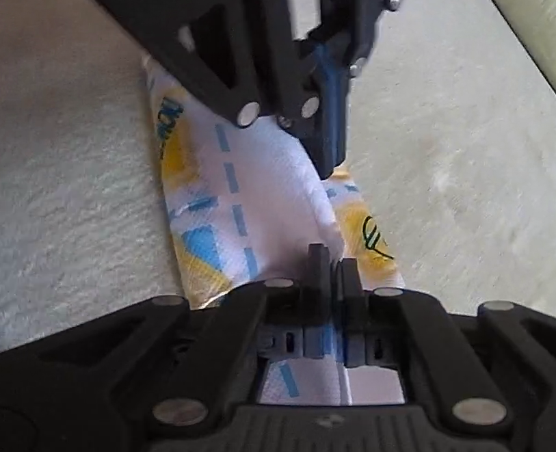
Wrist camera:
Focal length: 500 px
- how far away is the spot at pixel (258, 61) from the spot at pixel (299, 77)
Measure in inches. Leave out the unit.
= 0.8
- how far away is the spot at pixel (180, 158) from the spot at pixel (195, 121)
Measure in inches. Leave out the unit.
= 0.6
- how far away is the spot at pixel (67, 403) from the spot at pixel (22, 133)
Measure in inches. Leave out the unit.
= 5.6
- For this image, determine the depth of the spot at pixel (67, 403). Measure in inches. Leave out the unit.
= 2.4
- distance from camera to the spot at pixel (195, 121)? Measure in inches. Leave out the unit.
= 7.3
